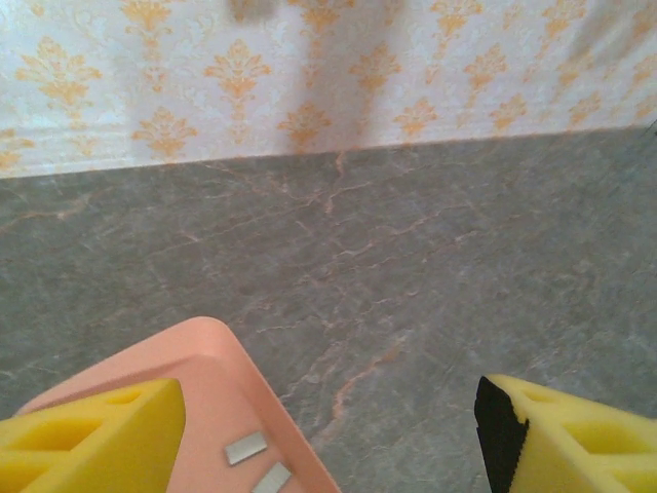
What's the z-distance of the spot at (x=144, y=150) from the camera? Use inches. 15.7 inches
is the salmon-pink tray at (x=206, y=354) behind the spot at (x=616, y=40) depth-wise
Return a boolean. False
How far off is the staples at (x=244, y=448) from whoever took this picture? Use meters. 0.258 meters
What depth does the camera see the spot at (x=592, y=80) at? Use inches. 21.2 inches
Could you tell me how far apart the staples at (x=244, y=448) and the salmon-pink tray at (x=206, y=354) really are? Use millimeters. 71 millimeters
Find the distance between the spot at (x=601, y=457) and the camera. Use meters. 0.058 meters
